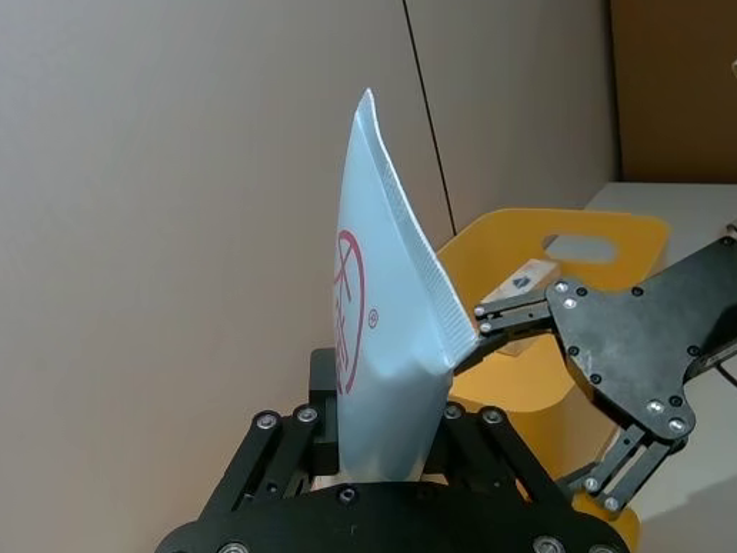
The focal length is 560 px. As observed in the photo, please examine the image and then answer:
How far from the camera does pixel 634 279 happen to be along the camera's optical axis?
58.0 centimetres

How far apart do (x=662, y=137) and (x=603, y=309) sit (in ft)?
2.399

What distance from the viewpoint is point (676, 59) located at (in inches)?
31.76

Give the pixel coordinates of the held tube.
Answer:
[380,287]

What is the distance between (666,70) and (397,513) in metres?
0.897

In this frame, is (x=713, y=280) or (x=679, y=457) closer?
(x=713, y=280)

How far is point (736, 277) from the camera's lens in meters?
0.256

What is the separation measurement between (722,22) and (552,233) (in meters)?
0.425

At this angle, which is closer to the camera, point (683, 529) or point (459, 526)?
point (459, 526)

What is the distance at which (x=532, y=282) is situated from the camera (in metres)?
0.597

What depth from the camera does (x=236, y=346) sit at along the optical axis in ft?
1.388

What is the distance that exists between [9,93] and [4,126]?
0.018m

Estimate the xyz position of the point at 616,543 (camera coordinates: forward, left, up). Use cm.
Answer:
(11.1, -4.8, -5.2)

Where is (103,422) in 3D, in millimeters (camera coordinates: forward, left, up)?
(354, 169, -93)

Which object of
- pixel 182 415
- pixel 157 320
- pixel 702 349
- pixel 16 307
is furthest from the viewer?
pixel 182 415

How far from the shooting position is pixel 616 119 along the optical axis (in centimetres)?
91.6

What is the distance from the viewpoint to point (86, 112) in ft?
1.045

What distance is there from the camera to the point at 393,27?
1.643 feet
